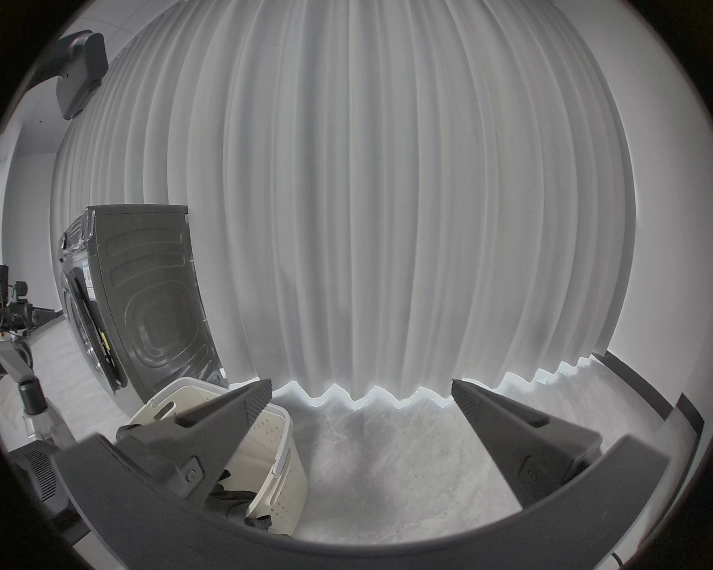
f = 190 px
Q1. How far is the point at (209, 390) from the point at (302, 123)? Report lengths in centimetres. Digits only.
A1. 80.5

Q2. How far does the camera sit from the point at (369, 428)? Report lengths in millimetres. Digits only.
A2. 634

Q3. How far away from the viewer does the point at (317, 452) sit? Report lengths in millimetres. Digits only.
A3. 530

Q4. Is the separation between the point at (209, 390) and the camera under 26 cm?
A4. No.

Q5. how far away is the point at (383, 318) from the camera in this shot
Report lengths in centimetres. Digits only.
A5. 68.2

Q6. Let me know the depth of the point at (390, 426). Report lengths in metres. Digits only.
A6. 0.640

